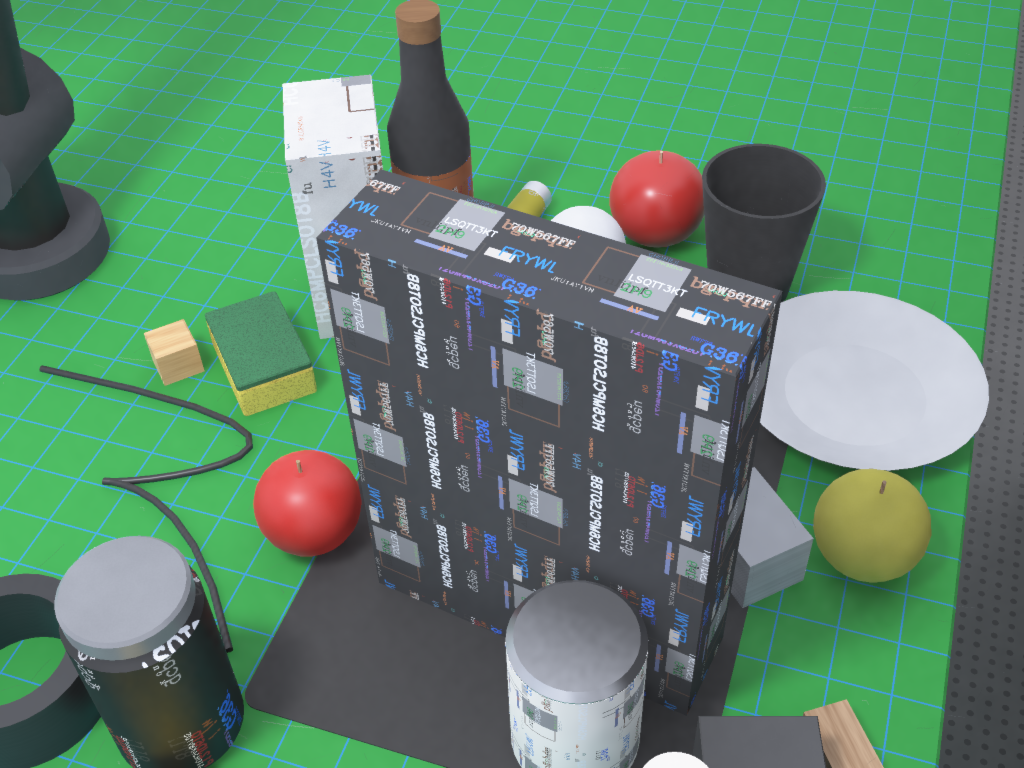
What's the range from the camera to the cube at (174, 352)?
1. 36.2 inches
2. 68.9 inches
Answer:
1. 36.2 inches
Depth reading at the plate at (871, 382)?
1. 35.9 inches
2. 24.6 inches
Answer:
1. 35.9 inches
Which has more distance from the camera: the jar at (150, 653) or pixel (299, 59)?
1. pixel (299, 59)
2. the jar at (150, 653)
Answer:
1. pixel (299, 59)
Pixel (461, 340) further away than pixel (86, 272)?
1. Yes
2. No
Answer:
2. No
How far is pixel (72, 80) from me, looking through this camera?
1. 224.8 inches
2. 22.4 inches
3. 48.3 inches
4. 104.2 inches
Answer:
3. 48.3 inches
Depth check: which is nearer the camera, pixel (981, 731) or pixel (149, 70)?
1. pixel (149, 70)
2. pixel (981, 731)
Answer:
1. pixel (149, 70)
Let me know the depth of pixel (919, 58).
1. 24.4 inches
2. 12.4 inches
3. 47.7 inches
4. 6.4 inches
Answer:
3. 47.7 inches
